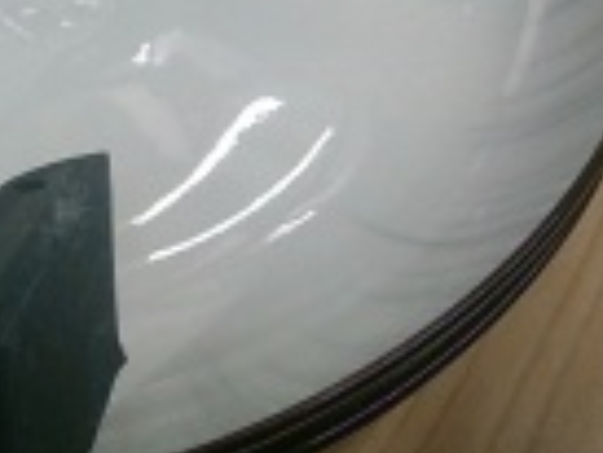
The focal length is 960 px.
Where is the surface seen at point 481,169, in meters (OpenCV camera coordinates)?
(0.022, -0.007, 0.118)

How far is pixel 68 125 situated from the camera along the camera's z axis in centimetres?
14.3

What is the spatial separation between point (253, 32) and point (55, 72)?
3.2 centimetres

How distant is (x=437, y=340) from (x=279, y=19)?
84 millimetres

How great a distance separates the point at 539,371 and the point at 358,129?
42 mm

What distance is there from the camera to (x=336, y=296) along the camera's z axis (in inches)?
4.39

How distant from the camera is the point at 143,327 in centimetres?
11.5

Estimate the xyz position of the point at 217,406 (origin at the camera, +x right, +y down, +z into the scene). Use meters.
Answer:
(-0.009, 0.019, 0.103)

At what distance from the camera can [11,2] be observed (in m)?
0.157

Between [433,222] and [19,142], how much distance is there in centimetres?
6.5

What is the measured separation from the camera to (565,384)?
5.21 inches

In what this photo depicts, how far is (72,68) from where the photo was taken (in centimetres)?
14.9

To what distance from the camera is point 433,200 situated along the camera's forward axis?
4.69 inches

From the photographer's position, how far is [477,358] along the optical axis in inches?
5.30

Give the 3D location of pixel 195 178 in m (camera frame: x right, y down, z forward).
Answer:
(-0.015, -0.007, 0.136)

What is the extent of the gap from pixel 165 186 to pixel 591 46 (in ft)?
0.199

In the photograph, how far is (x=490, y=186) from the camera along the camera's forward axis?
0.114 m
